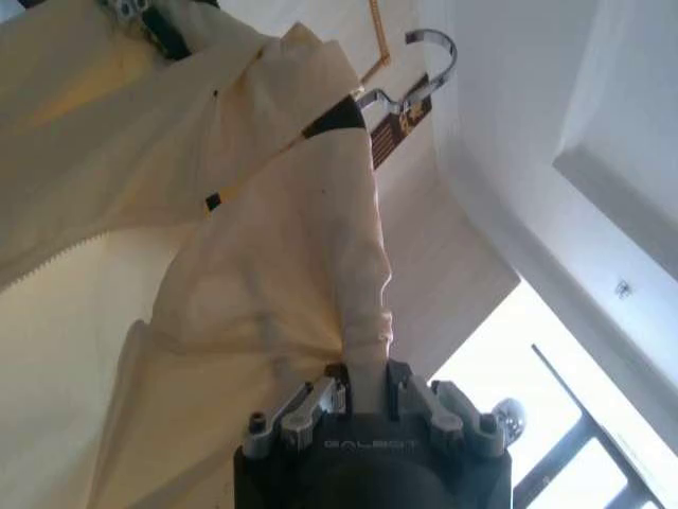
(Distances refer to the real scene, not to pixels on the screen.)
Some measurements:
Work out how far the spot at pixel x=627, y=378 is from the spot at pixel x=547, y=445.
roughly 1.37 m
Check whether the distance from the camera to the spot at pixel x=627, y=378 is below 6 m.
yes
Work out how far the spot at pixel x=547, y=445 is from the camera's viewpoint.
roughly 3.81 m
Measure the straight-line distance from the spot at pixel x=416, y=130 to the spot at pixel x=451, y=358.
roughly 1.63 m
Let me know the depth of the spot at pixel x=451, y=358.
roughly 3.26 m
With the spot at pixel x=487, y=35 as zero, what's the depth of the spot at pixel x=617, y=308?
roughly 0.34 m
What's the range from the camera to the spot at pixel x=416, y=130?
roughly 3.13 m
